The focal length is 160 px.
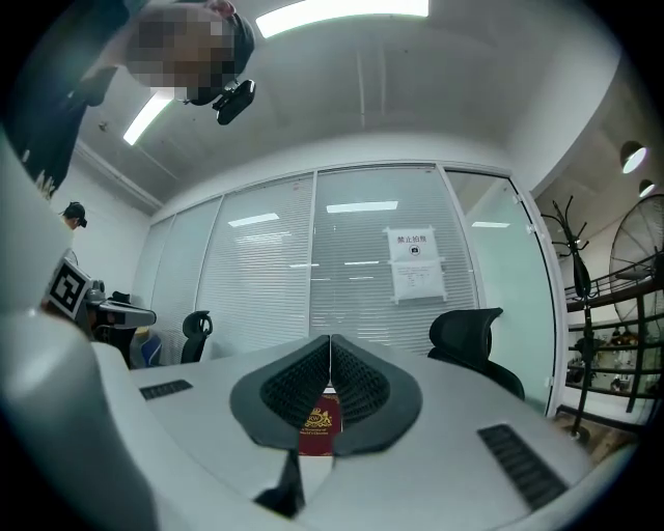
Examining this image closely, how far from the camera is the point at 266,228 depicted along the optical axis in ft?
3.90

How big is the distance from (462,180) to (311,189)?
1.34 meters

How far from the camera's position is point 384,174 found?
116.8cm

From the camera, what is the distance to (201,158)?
2.03 m

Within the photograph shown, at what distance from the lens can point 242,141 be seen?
72.61 inches

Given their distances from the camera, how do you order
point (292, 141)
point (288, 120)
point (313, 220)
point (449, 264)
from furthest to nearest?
point (288, 120)
point (292, 141)
point (313, 220)
point (449, 264)

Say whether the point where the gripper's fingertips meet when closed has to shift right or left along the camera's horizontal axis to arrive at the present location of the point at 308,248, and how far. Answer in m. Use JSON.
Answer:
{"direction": "left", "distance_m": 0.162}

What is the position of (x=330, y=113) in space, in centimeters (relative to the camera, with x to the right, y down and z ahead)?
(-4.0, -191.3, 162.8)

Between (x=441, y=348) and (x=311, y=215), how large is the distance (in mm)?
1090

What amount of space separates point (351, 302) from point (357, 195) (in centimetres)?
77.7

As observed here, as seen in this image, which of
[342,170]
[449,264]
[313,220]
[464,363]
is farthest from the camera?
[342,170]

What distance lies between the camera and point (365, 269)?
3.087ft

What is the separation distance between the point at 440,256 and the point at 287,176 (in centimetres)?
139.2

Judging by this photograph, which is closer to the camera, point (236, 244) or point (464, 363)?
point (464, 363)

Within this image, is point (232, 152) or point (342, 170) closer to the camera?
point (342, 170)

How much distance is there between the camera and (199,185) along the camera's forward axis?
1.70m

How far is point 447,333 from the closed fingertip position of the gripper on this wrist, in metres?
0.55

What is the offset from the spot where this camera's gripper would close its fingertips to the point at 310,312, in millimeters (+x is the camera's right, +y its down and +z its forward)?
(-130, 270, 806)

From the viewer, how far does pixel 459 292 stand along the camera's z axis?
789 mm

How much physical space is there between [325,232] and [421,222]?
2.195 feet

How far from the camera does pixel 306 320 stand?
2.940ft

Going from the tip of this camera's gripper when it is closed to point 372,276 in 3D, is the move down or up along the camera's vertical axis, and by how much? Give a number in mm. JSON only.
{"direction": "down", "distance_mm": 51}

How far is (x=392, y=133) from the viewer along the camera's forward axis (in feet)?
4.37

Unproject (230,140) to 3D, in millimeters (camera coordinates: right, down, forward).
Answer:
(-1682, -1946, 1940)

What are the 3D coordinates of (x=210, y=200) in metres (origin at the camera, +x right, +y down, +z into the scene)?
(-1.439, -0.681, 1.498)

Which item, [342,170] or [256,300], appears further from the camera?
[342,170]

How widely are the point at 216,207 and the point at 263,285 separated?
3.761 ft
